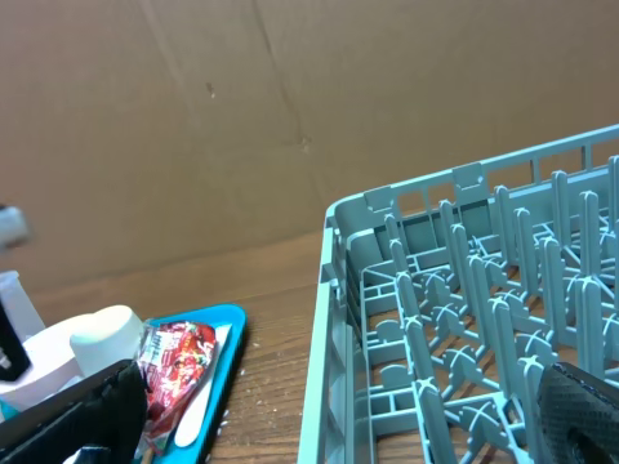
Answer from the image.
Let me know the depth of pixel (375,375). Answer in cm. Approximately 34.7cm.
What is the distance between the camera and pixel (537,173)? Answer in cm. Approximately 40.5cm.
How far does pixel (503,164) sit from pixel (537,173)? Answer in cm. Approximately 3.8cm.
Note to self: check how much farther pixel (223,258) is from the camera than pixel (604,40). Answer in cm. Approximately 21.2cm.
